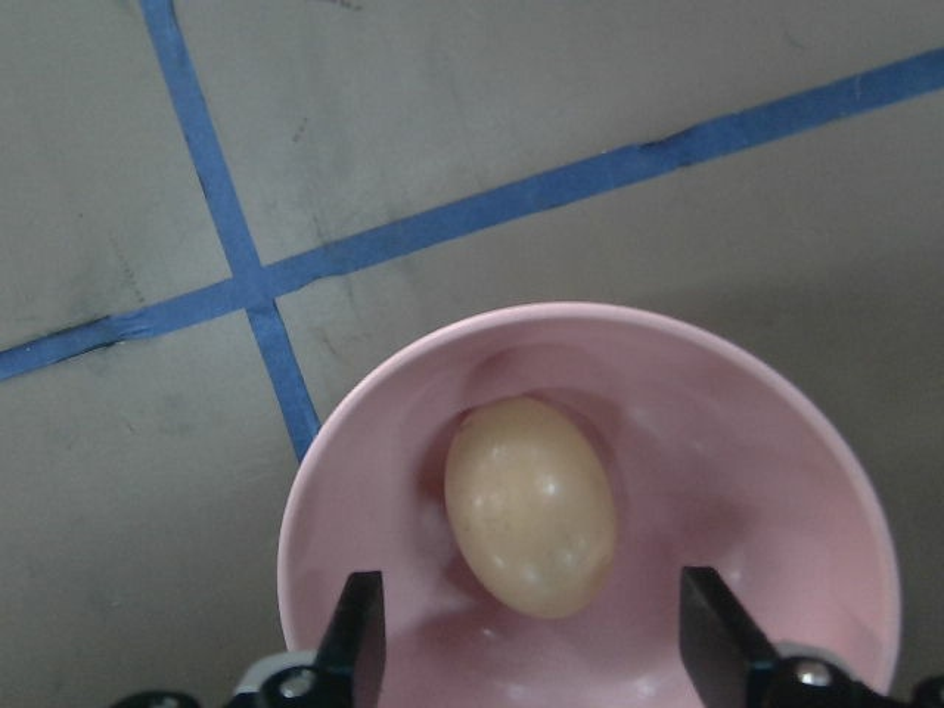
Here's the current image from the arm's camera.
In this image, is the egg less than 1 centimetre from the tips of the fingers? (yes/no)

No

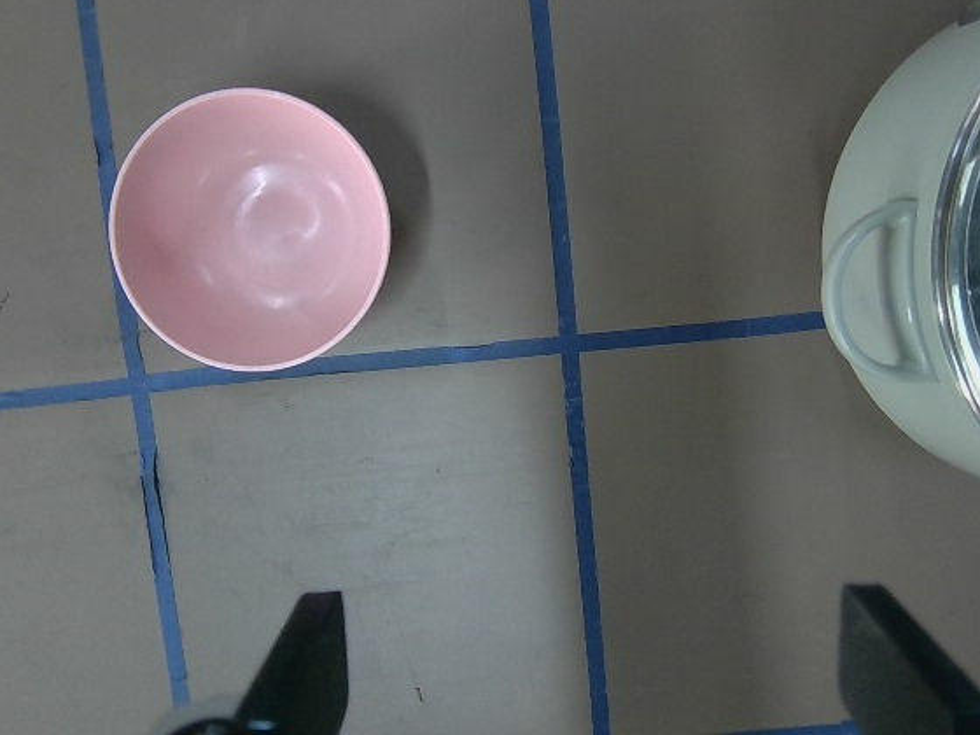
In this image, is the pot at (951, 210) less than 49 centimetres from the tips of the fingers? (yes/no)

Yes

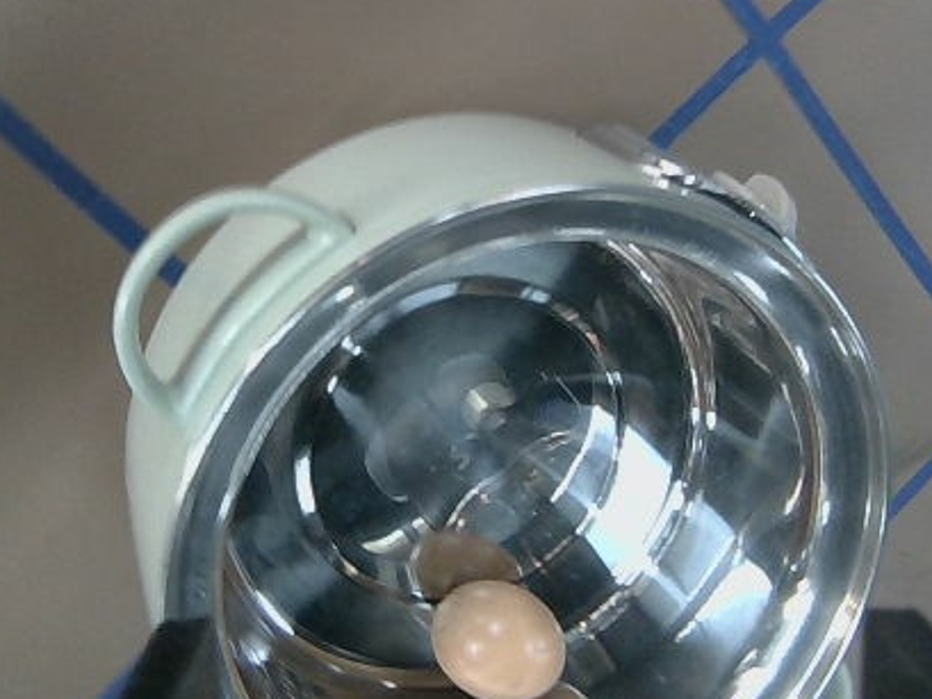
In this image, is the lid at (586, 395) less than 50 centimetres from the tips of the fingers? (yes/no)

Yes

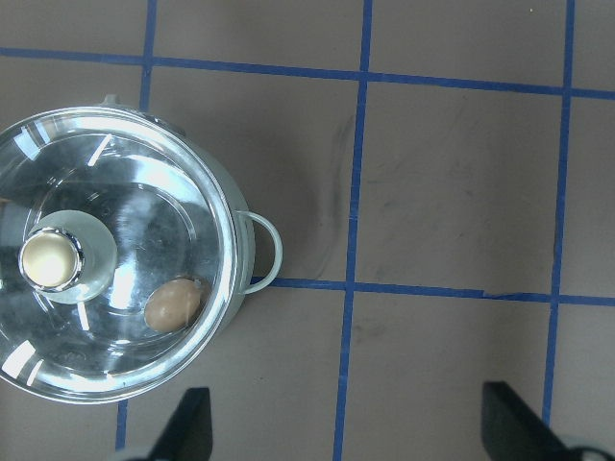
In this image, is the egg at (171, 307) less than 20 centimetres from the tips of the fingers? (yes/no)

No

